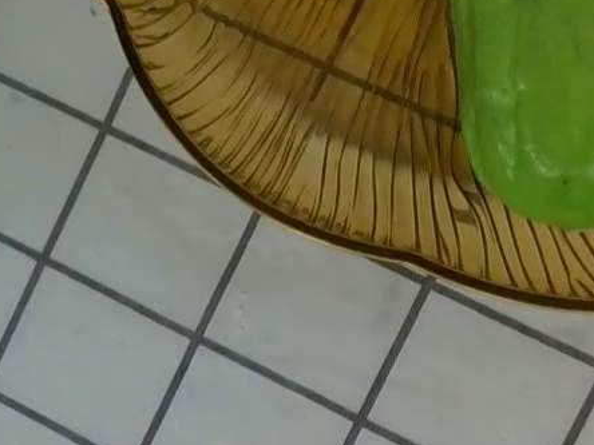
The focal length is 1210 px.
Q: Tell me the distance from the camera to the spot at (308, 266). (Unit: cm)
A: 32.6
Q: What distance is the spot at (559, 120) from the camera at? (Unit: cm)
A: 27.8
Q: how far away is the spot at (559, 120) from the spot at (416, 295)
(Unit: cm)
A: 6.7
